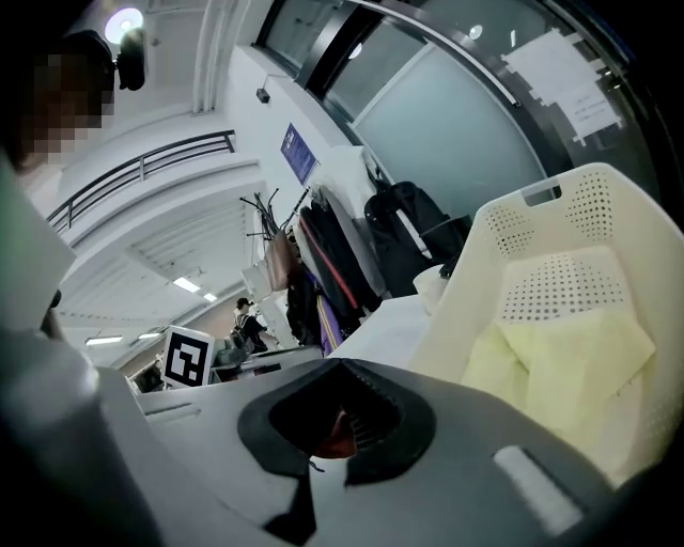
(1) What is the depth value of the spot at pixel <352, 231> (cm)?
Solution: 73.8 centimetres
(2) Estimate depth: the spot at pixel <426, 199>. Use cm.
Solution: 53.1 centimetres
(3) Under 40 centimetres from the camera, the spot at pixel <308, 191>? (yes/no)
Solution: No
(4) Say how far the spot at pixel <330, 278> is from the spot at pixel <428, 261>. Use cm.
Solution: 51.3 centimetres
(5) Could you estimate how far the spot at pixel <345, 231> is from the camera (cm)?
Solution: 74.1 centimetres
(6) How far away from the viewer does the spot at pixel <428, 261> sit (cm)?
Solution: 52.9 centimetres
